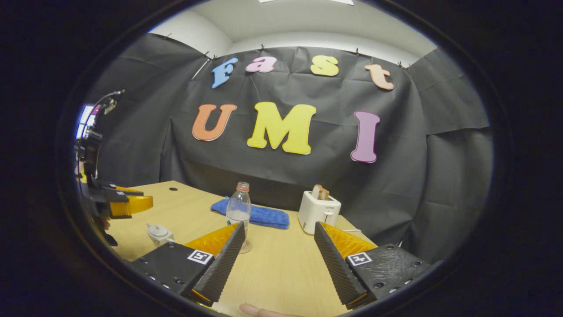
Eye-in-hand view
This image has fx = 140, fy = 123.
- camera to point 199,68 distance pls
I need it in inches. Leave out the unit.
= 40.5
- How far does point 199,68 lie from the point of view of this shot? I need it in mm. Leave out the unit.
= 1034
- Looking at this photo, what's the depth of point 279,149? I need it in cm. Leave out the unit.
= 77.1
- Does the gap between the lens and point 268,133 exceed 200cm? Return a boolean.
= false
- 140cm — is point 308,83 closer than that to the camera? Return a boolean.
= true
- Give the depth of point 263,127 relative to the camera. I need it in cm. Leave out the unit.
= 80.1
